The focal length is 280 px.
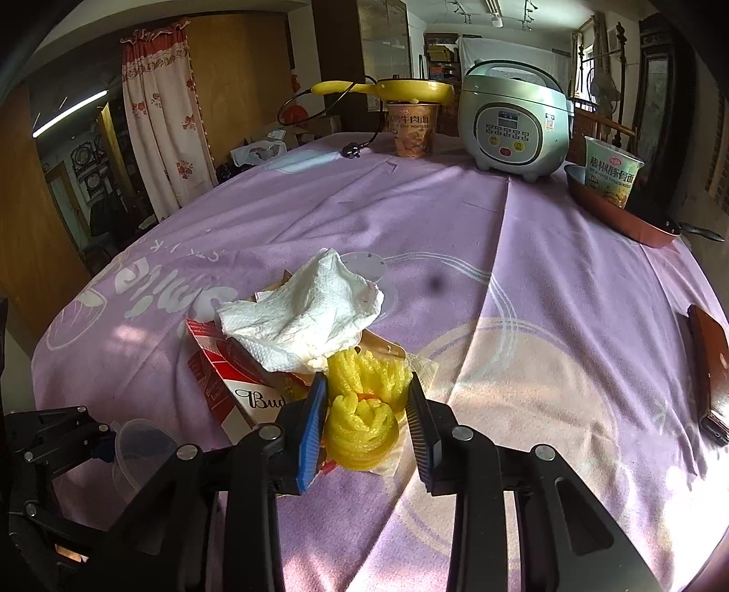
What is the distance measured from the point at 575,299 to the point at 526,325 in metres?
0.068

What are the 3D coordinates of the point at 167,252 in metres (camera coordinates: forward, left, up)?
(0.300, 0.265, 0.077)

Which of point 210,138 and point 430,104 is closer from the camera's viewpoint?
point 430,104

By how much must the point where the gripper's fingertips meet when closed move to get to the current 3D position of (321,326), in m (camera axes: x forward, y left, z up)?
(0.010, 0.023, 0.028)

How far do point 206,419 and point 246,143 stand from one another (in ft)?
7.280

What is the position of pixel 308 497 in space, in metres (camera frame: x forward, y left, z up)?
(0.115, 0.029, -0.093)

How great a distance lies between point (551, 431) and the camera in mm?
123

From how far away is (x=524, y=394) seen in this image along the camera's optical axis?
143 millimetres

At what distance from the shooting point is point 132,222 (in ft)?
7.729

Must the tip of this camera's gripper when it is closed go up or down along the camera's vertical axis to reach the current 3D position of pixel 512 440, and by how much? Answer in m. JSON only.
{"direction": "down", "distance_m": 0.034}

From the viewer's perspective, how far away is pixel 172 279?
0.260 meters

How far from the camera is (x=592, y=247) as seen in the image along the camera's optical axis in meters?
0.244

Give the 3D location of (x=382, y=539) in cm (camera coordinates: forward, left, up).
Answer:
(9.7, -0.8, -10.6)

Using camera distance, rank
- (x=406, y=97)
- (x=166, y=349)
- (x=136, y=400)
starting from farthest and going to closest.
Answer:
(x=406, y=97) > (x=166, y=349) > (x=136, y=400)

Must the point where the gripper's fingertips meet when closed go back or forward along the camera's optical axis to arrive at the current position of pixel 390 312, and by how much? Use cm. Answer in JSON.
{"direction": "forward", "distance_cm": 7.1}

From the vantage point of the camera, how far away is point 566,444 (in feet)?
0.377

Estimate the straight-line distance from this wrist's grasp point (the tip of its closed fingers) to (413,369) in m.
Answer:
0.041

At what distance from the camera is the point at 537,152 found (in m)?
0.325

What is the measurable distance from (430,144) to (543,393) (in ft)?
1.629

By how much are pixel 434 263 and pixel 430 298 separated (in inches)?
1.74

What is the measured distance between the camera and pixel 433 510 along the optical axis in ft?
0.347

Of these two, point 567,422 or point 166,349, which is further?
point 166,349

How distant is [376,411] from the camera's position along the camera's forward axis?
0.098 m

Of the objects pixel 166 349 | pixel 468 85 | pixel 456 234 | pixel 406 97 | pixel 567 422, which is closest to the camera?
pixel 567 422

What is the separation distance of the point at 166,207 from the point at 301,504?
6.294 feet

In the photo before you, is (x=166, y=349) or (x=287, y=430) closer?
(x=287, y=430)

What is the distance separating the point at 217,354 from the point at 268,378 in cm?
3.2
